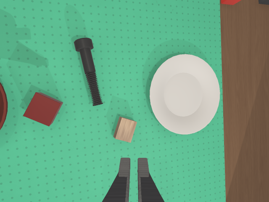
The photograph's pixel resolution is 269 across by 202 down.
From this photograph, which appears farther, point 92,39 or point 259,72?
point 259,72

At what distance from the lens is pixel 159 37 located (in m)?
0.372

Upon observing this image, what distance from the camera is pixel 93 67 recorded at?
31.3cm

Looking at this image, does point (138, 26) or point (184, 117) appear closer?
point (138, 26)

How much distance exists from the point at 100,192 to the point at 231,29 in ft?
5.623

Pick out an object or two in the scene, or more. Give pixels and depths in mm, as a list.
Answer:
- plate [184,94]: 388 mm
- block [124,129]: 336 mm
- bolt [88,67]: 309 mm
- cube [43,108]: 277 mm

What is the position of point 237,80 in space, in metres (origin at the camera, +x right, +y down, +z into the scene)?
(0.922, -0.185, 1.605)

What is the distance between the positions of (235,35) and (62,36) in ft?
5.525

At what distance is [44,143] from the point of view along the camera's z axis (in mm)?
316

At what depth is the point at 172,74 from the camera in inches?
14.85

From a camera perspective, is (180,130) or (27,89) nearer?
(27,89)

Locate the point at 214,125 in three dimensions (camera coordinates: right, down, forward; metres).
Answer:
(0.186, 0.056, 0.418)

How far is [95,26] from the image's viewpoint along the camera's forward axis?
1.096 ft

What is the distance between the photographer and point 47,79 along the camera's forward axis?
314mm

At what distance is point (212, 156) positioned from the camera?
42.0 centimetres

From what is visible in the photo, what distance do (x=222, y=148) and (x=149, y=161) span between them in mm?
186

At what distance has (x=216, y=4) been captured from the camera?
0.409 metres

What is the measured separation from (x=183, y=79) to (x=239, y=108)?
149.0 centimetres
